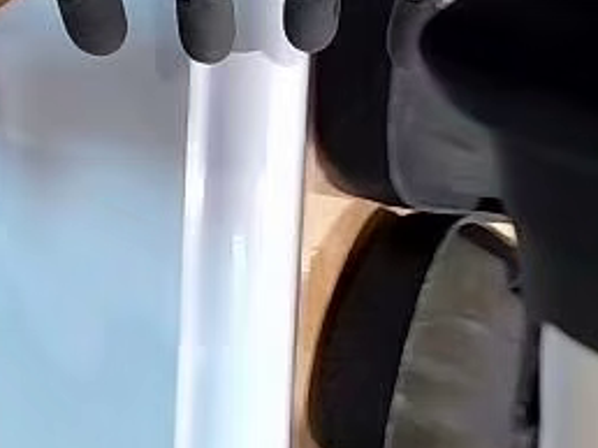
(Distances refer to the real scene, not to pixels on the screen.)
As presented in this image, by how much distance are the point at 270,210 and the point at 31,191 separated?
189 mm

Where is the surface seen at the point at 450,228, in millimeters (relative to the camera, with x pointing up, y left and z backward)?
(-2, -63, -309)

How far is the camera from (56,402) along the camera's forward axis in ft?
1.006

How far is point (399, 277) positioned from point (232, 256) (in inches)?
5.22

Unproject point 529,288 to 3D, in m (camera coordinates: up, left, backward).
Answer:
(-0.006, -0.022, -0.071)

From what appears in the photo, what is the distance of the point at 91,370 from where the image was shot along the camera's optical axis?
10.83 inches

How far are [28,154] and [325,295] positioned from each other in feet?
0.507

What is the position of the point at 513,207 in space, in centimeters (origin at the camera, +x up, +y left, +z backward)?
(0.2, -2.0, -6.9)

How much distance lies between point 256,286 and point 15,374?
8.46 inches

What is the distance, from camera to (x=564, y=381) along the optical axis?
0.233ft

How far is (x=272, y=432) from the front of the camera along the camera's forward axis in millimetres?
190

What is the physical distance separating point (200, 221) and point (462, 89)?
0.419 ft

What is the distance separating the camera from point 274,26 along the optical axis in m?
0.183

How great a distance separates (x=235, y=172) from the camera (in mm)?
184

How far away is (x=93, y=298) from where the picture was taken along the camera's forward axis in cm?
27.2

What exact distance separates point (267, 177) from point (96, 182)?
0.113 metres

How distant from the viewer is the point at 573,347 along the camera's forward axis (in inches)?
2.67

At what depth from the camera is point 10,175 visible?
357 millimetres
